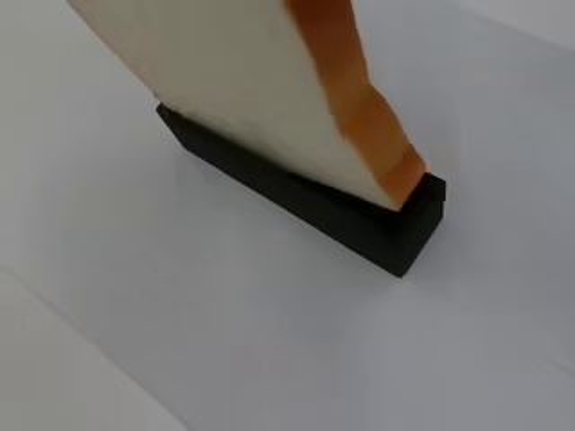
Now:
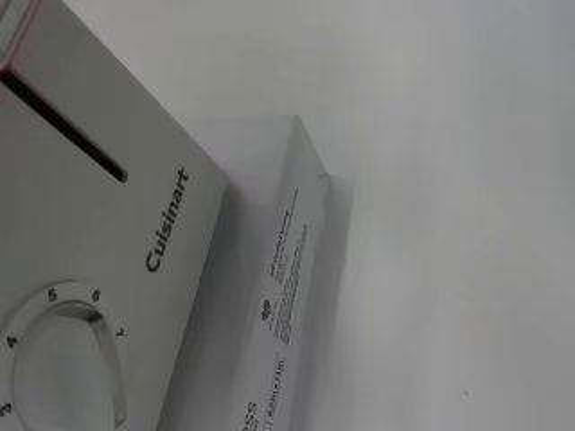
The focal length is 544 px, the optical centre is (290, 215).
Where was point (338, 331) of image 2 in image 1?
out of view
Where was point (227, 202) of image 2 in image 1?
out of view
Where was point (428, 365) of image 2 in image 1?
out of view
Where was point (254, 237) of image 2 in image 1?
out of view
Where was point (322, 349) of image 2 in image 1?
out of view
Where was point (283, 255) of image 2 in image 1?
out of view
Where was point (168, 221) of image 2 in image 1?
out of view
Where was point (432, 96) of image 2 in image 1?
out of view
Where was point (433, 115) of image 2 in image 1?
out of view
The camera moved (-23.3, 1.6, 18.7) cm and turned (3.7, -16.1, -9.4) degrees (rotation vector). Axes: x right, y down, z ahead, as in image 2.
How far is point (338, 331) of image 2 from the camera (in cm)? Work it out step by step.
Same point in image 1: out of view, so can't triangulate
Estimated depth ≈ 26.4 cm
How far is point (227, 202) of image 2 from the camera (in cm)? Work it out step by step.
Same point in image 1: out of view, so can't triangulate
Estimated depth ≈ 25.5 cm
